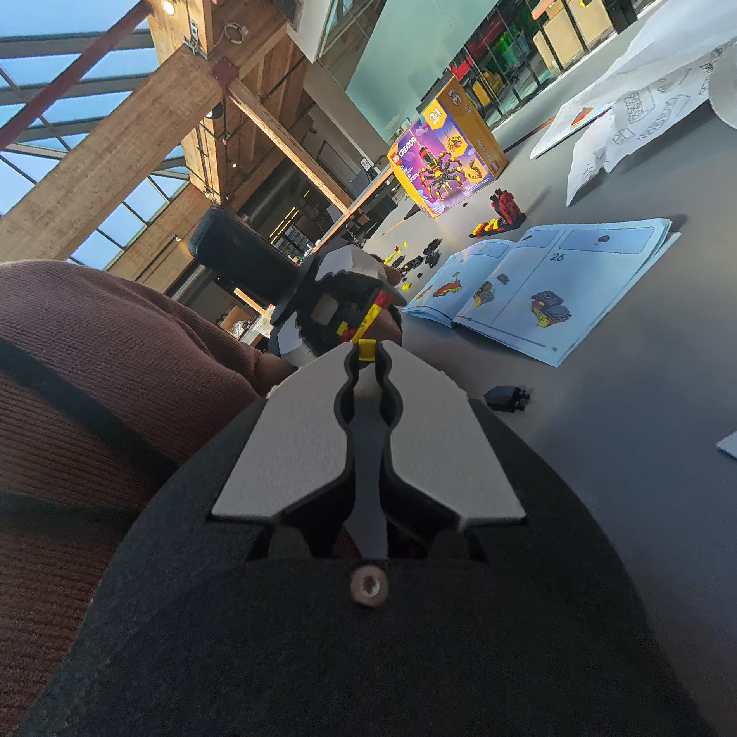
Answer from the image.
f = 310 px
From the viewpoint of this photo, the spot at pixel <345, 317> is 17.0 centimetres away.
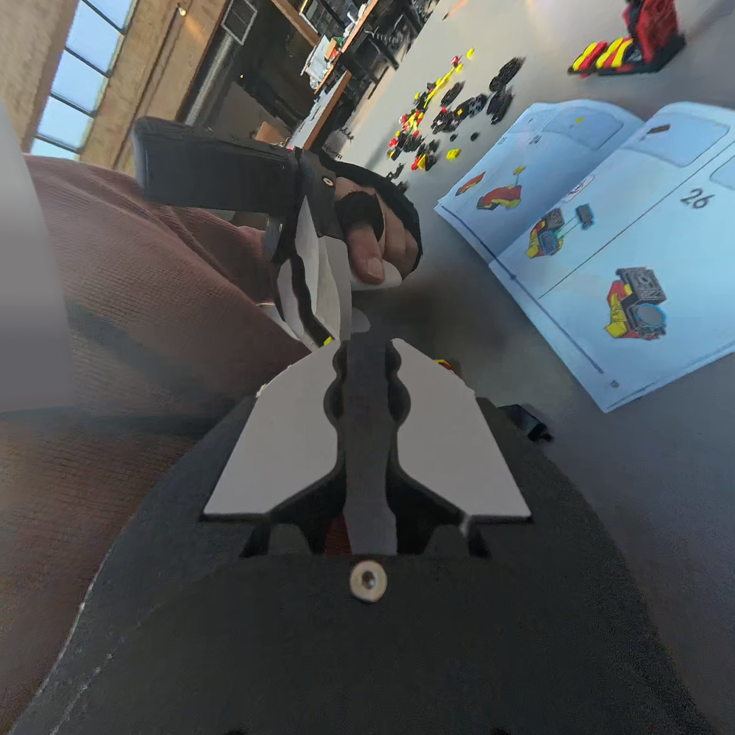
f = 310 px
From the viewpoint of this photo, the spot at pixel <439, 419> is 8.6 centimetres away.
